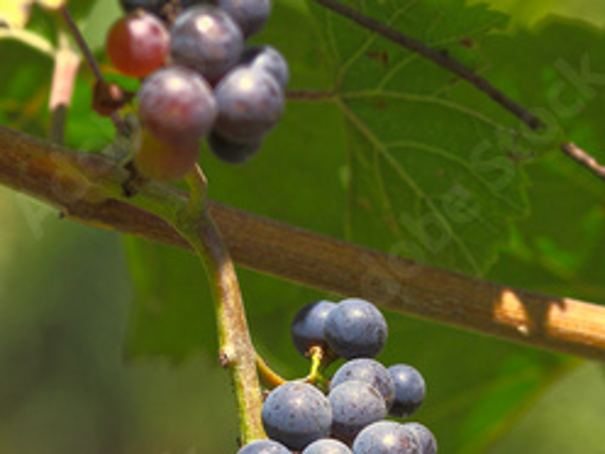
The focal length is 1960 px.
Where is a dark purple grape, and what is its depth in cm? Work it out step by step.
Pixel: (176, 106)
Opposite edges: (147, 76), (206, 133)
Size in pixels = sqrt((206 - 147)^2 + (133 - 76)^2) = 82 px
True size ≈ 1.4 cm
Depth = focal length * true size / size in pixels = 1960 * 1.4 / 82 = 33.5 cm
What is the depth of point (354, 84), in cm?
57.3
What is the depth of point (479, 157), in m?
0.56
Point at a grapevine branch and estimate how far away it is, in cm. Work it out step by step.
Pixel: (225, 308)
Opposite edges: (193, 172), (259, 438)
Size in pixels = sqrt((259 - 193)^2 + (438 - 172)^2) = 274 px
True size ≈ 5.4 cm
Depth = focal length * true size / size in pixels = 1960 * 5.4 / 274 = 38.6 cm
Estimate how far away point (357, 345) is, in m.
0.41
